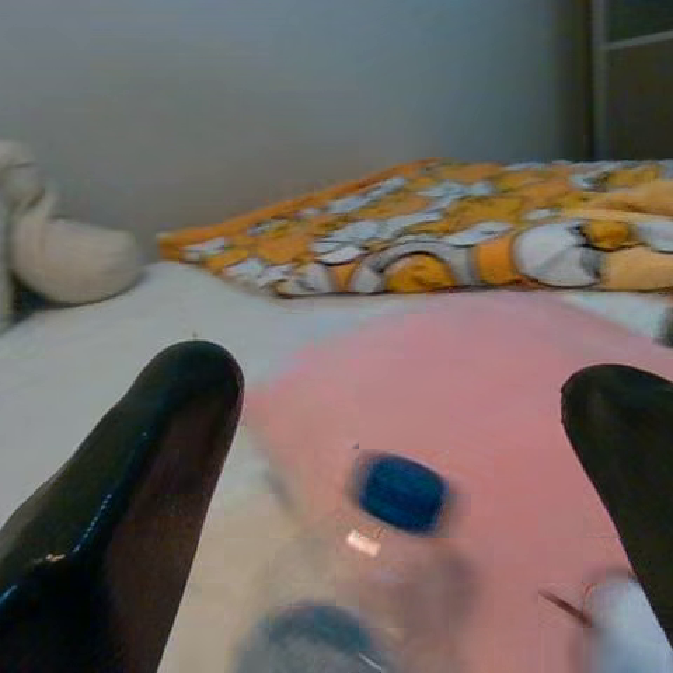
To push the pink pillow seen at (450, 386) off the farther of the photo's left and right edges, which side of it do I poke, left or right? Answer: right
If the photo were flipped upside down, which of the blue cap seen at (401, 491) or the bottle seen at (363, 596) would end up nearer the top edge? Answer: the bottle
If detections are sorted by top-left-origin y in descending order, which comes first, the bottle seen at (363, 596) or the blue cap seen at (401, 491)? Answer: the bottle
